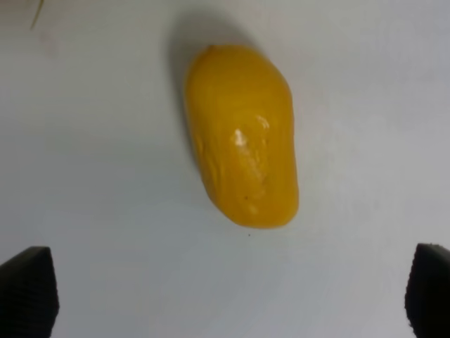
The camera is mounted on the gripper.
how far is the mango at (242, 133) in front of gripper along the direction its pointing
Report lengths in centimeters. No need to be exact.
approximately 11 cm
